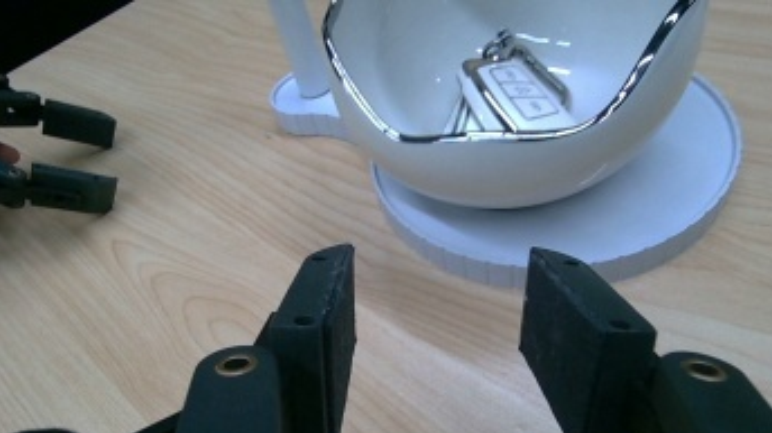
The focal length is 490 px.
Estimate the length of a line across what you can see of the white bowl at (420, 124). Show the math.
Physical size ≈ 11.4 cm
Edge pixels: (337, 104), (674, 104)
Size in the image = 674 - 337 = 337 px
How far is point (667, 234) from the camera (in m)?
0.186
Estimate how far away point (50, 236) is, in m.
0.283
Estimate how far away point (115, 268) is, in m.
0.256
